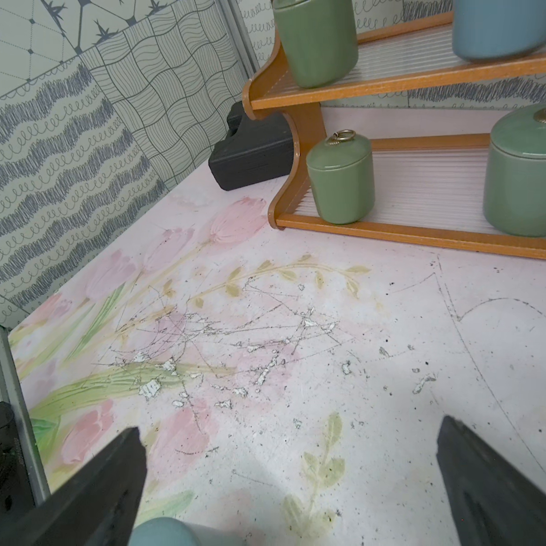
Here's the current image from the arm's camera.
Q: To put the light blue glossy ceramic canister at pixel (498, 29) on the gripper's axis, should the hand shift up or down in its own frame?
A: up
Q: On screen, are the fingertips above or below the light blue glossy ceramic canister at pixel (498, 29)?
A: below
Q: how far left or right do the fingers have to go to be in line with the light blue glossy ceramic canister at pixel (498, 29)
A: 5.8 in right
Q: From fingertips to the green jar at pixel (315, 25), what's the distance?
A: approx. 12.6 in
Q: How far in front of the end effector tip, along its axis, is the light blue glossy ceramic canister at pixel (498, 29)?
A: approx. 8.0 in
